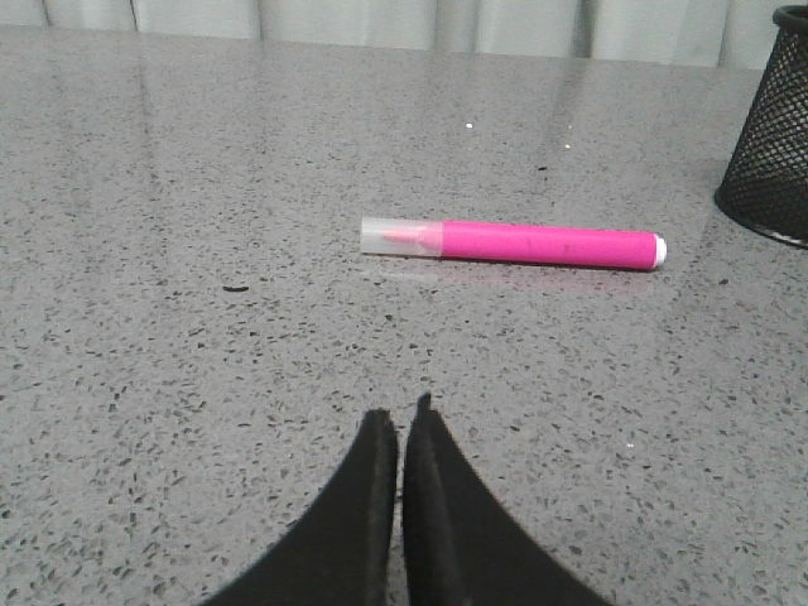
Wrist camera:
### Looking at this frame, should the TCP go left to align with the bin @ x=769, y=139? True or false?
false

### Work out how far left or right the pen is from the claw.
right: 4.8 cm

### Would the gripper still be short of the bin after advancing 10 cm in the direction it points? True or false?
true

### Tell me the along-axis distance from the gripper's tips to the pen.
about 15.4 cm

### I want to point straight at the bin. In my camera view, up or down?
up

